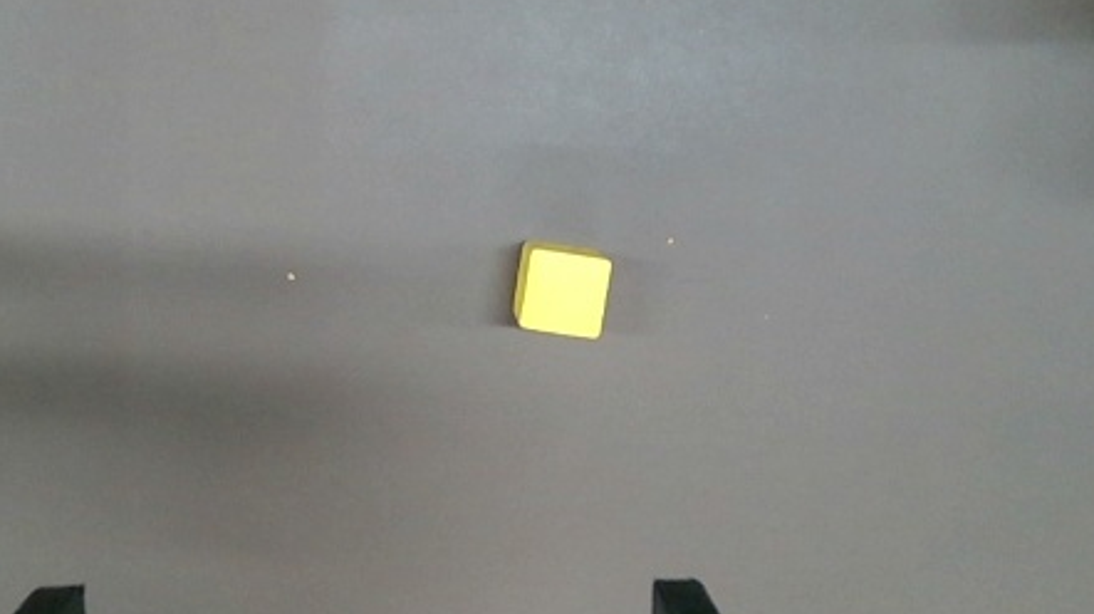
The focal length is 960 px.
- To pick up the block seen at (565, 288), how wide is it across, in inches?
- It's about 2.3 in across.
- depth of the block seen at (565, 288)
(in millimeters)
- Maybe 581 mm.
